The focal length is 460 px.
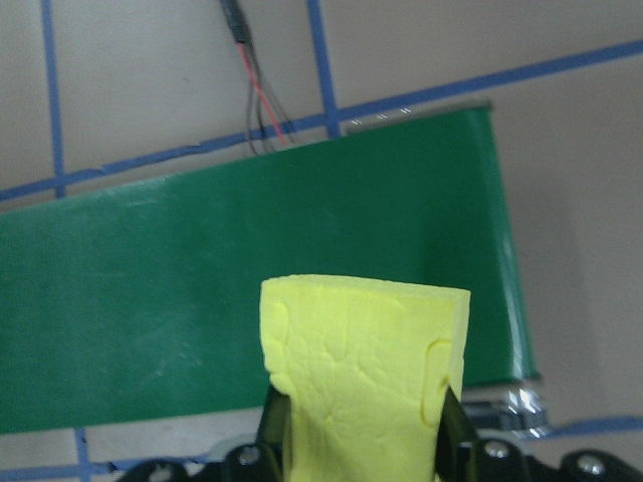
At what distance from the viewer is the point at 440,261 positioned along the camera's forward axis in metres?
0.253

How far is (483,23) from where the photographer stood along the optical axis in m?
0.322

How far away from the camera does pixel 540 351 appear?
0.984ft

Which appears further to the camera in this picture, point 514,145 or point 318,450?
point 514,145

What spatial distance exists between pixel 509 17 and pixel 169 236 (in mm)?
271

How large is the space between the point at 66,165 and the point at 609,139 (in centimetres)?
40.9

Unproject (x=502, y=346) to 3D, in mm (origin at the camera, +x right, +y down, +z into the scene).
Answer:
(94, 57, 246)

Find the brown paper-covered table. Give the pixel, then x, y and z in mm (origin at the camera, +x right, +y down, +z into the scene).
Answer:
[583, 180], at (168, -39, 302)

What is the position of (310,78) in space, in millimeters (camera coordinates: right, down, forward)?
(-11, -120, 346)

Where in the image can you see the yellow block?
[364,378]

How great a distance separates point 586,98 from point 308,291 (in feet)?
0.866

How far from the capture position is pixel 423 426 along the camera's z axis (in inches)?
5.22

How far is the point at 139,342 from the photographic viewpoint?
28.8 centimetres

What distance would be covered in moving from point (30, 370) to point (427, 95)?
0.325 metres

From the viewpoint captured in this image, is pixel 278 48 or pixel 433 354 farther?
pixel 278 48

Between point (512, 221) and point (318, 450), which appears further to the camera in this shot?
point (512, 221)

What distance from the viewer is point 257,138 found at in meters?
0.352

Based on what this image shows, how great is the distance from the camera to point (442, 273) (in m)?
0.253

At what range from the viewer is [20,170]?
1.299ft
